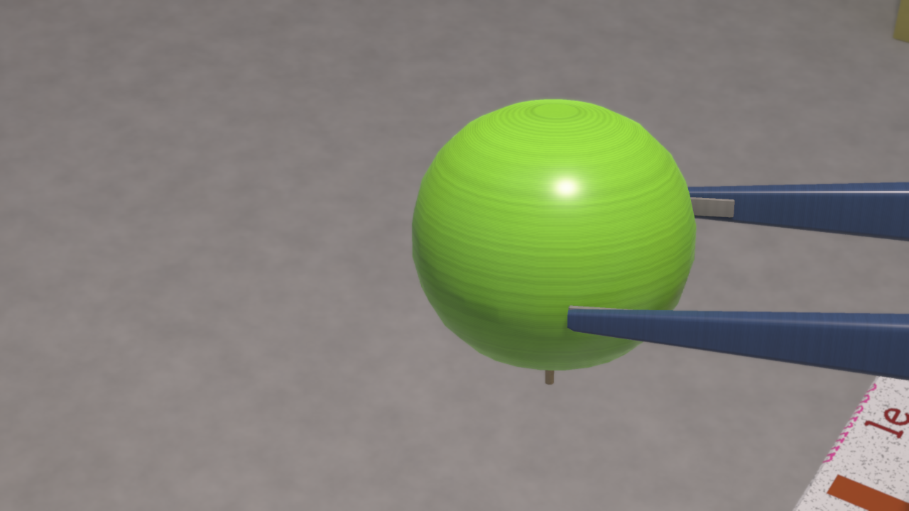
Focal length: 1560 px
Q: Point (x=638, y=115) is further than point (x=204, y=316) by how much in meters? Round it.
A: 0.49 m
Q: What distance separates point (x=706, y=328) from the camera in meters? Round it.
A: 0.37 m
Q: need distance point (x=204, y=316) to point (x=649, y=190)
[meters] Round it.
A: 1.87 m
Q: Give me the range from the camera to point (x=649, y=190). [meters] Round it.
A: 0.39 m
Q: Is the camera more than 0.9 m away from point (x=764, y=322)? (yes/no)
A: no
Q: Tell me the distance from the viewpoint to point (x=542, y=266). [meters] Round it.
A: 0.38 m
Q: Determine whether point (x=552, y=270) is positioned at a distance of less than 0.72 m from the camera. (yes/no)
A: yes
